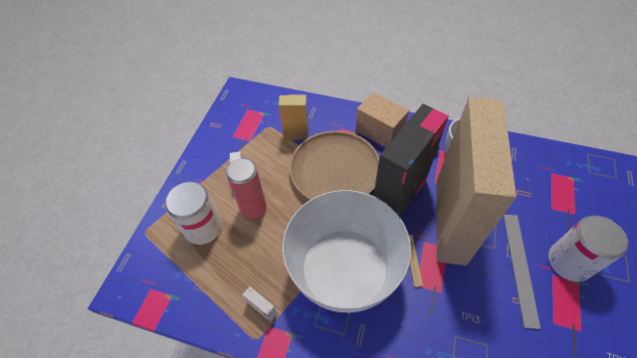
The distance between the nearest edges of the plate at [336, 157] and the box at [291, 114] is 1 cm.
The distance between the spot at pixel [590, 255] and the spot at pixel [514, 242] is 13 cm.
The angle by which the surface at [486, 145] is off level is 0 degrees.
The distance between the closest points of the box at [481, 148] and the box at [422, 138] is 2 cm.
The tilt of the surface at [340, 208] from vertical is 14 degrees.
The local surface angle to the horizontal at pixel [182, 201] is 0 degrees.
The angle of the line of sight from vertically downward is 34 degrees.
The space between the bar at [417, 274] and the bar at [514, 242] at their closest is 16 cm.
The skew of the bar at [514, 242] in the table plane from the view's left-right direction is 85 degrees.
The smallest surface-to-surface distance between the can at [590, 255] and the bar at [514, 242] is 4 cm.
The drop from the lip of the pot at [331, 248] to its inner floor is 10 cm.
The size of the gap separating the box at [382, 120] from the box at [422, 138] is 6 cm.
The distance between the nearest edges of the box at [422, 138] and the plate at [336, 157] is 2 cm.
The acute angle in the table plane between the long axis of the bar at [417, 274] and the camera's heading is 1 degree.
